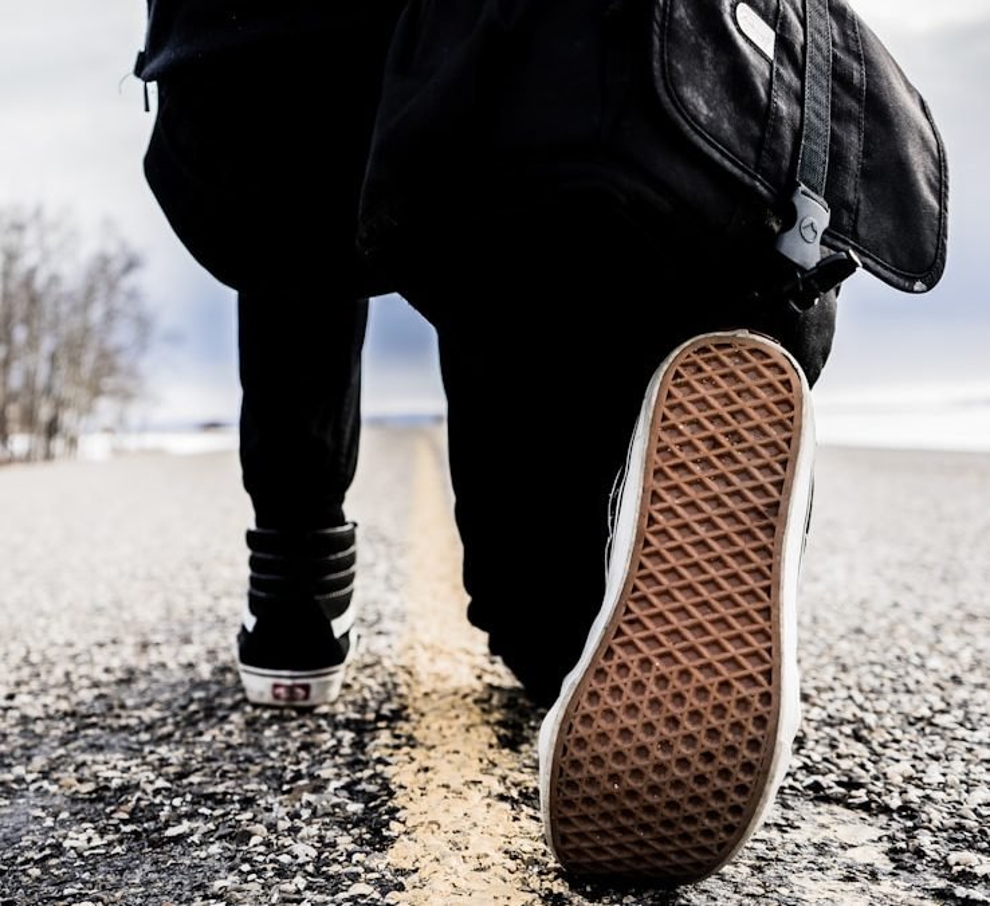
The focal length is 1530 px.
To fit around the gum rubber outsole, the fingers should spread 10.1 cm.
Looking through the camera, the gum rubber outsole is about 79.7 cm away.
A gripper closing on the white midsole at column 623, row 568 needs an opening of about 10.0 cm.
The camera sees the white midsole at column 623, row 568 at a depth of 82.1 cm.
